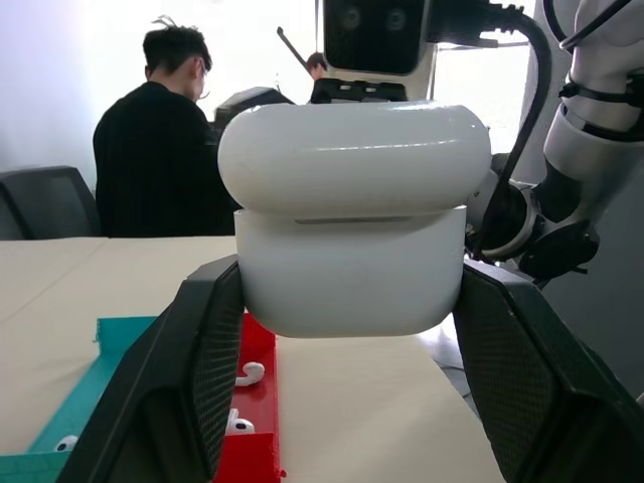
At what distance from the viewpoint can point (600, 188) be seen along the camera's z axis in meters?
0.30

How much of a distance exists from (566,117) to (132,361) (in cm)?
33.1

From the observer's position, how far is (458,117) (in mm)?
75

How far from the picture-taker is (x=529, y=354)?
0.06 m

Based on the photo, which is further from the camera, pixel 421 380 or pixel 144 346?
pixel 421 380

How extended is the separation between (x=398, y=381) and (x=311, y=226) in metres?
0.29

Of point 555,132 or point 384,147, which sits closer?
point 384,147

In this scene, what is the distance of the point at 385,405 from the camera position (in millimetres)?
308

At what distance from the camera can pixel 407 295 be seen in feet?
0.28

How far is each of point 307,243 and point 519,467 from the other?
5.5 centimetres

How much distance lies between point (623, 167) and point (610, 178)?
0.037 feet

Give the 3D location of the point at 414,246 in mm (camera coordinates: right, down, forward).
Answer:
(19, 1, 83)

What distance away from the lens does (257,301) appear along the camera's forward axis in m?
0.09

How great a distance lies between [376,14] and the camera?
15.2 cm

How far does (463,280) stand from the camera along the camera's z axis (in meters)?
0.09

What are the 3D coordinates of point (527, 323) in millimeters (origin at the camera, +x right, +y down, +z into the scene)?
(35, 13, 66)

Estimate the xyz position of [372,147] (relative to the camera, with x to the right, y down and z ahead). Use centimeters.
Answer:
(1.0, -1.8, 7.3)

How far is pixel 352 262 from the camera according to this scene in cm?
8.4

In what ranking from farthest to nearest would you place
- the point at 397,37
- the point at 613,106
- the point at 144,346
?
the point at 613,106 > the point at 397,37 > the point at 144,346

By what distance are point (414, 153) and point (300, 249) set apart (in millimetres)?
30

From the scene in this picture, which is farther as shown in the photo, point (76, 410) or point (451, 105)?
point (76, 410)

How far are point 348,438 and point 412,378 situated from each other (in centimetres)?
9.6

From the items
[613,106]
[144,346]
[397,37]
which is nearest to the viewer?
[144,346]
